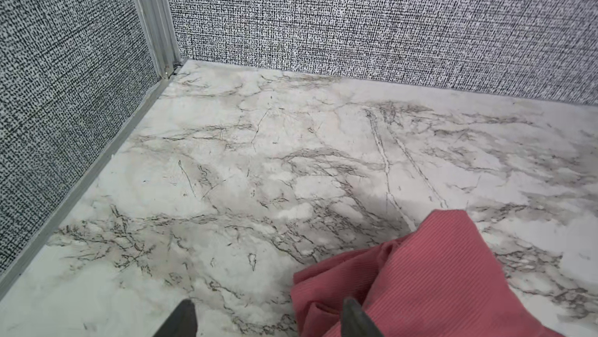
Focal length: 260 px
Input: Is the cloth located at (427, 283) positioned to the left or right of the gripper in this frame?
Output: right
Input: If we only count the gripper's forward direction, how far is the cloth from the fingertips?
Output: about 55 mm
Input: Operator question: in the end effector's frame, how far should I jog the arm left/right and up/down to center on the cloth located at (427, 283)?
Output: 106 mm to the right / 51 mm down
